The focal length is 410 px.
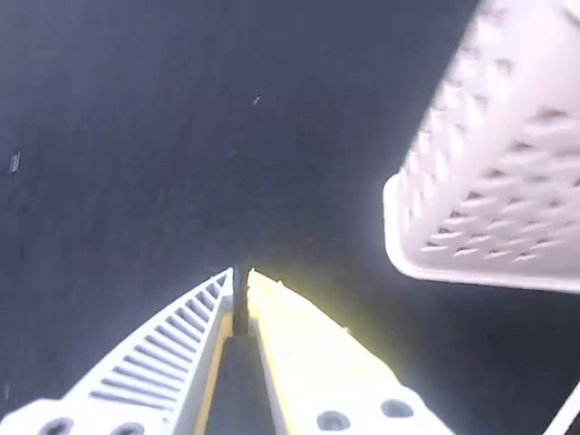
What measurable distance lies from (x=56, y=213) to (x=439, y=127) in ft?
0.708

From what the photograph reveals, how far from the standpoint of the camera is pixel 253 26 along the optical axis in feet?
1.129

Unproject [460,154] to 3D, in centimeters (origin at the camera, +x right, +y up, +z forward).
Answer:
(7.2, 2.3, 16.4)

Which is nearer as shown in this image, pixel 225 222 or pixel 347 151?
pixel 225 222

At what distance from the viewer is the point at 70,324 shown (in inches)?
8.46

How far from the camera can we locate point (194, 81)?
309 mm

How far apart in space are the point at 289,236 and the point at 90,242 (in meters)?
0.115

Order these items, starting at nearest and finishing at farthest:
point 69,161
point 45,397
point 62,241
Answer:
point 45,397 < point 62,241 < point 69,161

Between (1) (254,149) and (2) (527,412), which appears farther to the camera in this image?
(1) (254,149)

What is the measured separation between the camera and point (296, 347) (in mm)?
96

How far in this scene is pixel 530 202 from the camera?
169 mm

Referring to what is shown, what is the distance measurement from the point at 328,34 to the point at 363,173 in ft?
0.479

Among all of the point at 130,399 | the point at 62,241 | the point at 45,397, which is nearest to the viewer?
the point at 130,399

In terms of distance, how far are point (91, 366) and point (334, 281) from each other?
0.134 meters

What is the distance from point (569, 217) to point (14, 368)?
265mm

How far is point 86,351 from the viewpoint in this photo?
209 millimetres

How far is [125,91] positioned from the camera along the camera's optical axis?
30.2 centimetres

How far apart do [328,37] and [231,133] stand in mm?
134

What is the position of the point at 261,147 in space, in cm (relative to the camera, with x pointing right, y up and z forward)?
(-1.3, 4.4, 28.1)

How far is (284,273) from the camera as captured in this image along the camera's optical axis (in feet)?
0.773

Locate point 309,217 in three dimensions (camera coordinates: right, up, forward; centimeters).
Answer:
(1.8, -0.4, 25.5)

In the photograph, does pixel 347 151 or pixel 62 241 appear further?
pixel 347 151

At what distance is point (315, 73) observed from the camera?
0.322 meters
